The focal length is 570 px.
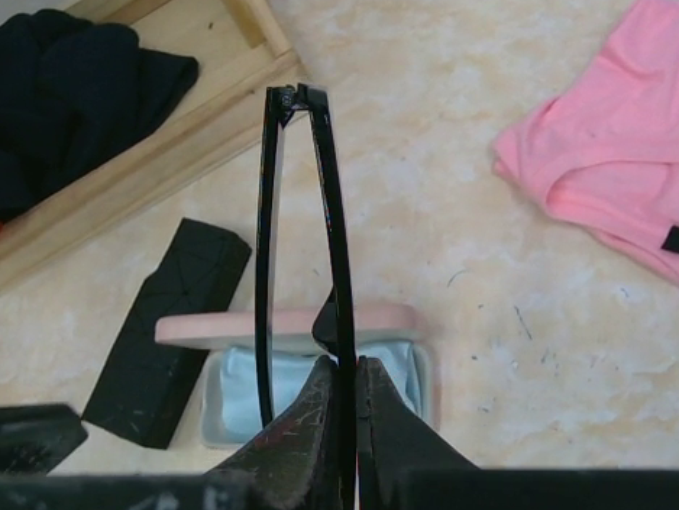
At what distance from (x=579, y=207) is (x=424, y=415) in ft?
0.548

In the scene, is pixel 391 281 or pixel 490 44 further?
pixel 490 44

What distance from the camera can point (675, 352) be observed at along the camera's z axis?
32.6 centimetres

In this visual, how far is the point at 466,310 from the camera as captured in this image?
14.82 inches

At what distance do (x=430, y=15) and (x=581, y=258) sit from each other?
0.844 feet

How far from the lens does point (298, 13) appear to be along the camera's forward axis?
545 mm

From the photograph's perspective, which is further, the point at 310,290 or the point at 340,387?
the point at 310,290

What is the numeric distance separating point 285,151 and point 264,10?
0.114 metres

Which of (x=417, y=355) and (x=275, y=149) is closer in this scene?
(x=275, y=149)

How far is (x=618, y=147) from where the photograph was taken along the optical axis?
1.229 ft

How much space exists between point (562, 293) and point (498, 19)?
9.62 inches

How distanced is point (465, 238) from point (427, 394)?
0.116 m

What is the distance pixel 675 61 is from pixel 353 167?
0.237 metres

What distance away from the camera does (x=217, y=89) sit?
0.526 meters

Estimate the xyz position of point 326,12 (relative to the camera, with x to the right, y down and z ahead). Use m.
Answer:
(-0.011, -0.222, 0.535)

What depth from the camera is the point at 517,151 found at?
0.385 meters

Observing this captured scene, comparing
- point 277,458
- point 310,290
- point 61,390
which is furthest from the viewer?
point 61,390

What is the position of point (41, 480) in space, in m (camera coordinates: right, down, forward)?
(-0.018, 0.014, 0.034)

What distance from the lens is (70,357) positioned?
46.1 centimetres

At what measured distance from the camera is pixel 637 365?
1.080ft

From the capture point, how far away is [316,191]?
45.4cm

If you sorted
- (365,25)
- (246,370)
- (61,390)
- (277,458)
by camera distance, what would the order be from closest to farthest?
(277,458) → (246,370) → (61,390) → (365,25)

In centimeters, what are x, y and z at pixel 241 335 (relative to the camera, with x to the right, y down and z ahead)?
(-5.6, 4.6, 32.7)
